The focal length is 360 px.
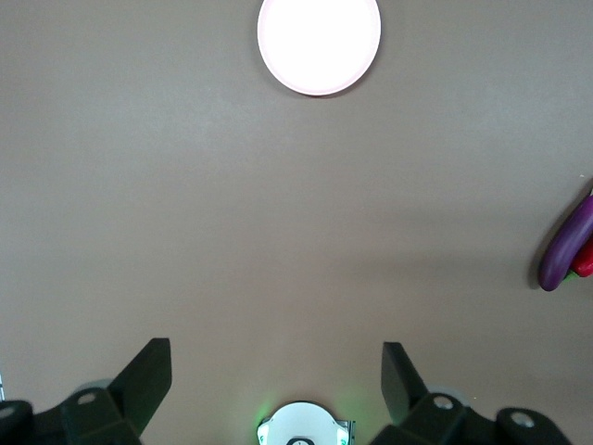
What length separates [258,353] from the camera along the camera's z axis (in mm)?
724

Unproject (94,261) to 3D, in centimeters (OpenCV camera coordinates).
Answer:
(-40.4, 7.0, 70.1)

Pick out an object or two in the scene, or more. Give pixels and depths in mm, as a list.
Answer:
- pink plate [318,44]: 597 mm

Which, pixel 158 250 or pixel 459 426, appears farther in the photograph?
pixel 158 250

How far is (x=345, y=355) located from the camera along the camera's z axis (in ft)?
2.35

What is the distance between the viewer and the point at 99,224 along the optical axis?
685 mm

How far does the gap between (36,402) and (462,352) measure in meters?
0.90

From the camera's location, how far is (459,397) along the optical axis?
0.72m

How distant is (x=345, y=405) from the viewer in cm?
73.8

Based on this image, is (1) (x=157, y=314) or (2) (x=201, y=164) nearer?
(2) (x=201, y=164)

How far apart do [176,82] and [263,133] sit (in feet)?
0.58

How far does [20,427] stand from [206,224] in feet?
1.94

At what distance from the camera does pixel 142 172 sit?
0.66 metres

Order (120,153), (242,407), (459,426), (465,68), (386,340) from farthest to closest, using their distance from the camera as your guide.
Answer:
(242,407), (386,340), (120,153), (465,68), (459,426)

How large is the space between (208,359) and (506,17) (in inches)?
32.27

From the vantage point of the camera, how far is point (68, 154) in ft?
2.17

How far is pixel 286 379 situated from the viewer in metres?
0.73

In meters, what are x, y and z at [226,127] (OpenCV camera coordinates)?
(-0.129, -0.176, 0.637)
